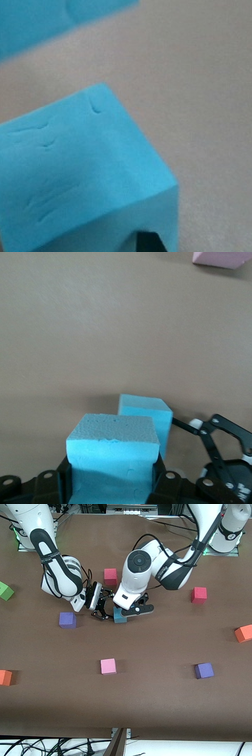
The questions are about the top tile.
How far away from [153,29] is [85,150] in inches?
6.35

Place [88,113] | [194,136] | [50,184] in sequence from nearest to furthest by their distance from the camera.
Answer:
[50,184] → [88,113] → [194,136]

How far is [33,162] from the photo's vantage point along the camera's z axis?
5.92 inches

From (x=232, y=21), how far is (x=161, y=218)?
0.594ft

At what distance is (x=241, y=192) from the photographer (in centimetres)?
20.3

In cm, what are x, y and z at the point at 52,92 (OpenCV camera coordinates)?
(-4.7, -2.2, 25.7)

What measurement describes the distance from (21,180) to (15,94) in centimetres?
12.3

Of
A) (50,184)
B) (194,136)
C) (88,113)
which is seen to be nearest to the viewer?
(50,184)

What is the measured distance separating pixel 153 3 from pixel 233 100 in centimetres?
11.0

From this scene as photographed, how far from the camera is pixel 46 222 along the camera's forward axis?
5.28 inches

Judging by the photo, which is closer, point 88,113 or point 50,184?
point 50,184

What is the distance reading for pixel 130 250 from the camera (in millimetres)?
160

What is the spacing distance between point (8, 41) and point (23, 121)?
6.1cm

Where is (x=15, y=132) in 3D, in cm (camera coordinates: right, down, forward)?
(-4.5, 0.3, 16.1)

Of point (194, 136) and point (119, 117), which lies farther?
point (194, 136)

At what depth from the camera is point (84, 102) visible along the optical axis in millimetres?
169

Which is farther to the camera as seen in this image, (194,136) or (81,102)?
(194,136)

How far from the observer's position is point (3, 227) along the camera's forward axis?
0.133 metres

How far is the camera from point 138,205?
0.140m

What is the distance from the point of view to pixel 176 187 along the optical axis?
14.2 centimetres

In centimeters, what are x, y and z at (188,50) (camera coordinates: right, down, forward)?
(3.9, -4.9, 27.1)

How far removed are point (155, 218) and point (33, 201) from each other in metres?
0.043

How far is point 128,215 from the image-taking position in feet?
0.465
